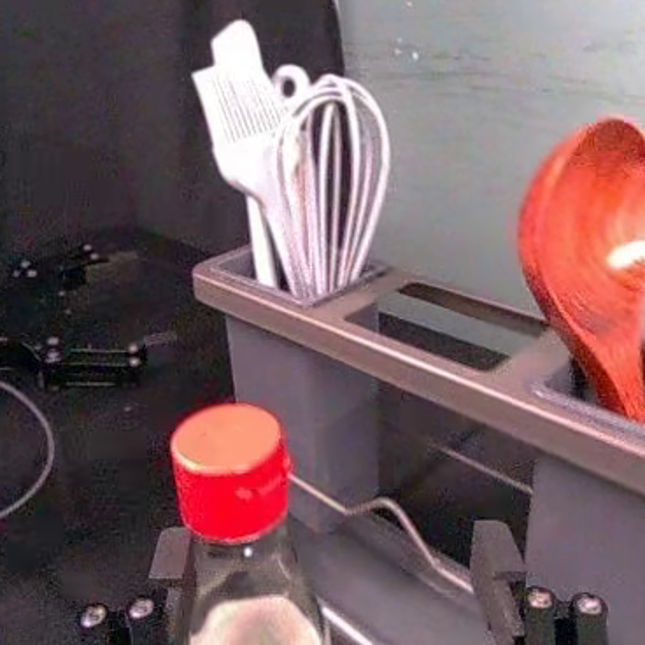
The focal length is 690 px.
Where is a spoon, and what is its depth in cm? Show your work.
Location: (586, 230)
Endpoints: (583, 371), (587, 127)
Apparent span = sqrt((587 - 583)^2 + (371 - 127)^2) = 244 px
Real span: about 7.4 cm
Depth = focal length * real span / apparent span = 690 * 7.4 / 244 = 20.9 cm
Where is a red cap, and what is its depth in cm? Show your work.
Location: (230, 458)
Endpoints: (222, 405), (243, 540)
Apparent span = sqrt((243 - 222)^2 + (540 - 405)^2) = 137 px
Real span: about 3.6 cm
Depth = focal length * real span / apparent span = 690 * 3.6 / 137 = 18.1 cm
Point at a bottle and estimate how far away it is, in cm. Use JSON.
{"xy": [255, 637], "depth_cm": 18.9}
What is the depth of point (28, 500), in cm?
42.1
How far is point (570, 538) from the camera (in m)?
0.22
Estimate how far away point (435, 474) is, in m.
0.41
